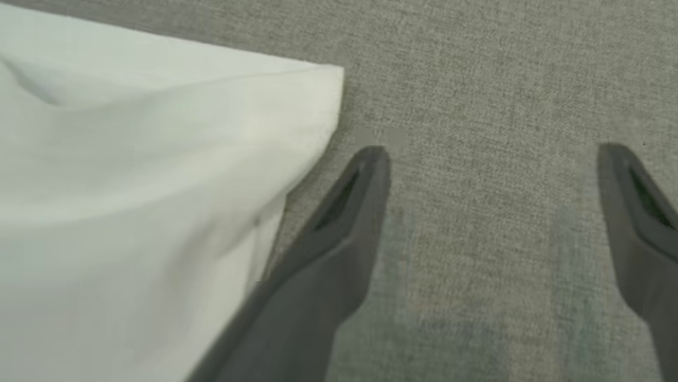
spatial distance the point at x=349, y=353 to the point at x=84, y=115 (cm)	9.1
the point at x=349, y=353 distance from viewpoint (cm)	13.6
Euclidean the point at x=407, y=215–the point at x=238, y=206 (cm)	4.3
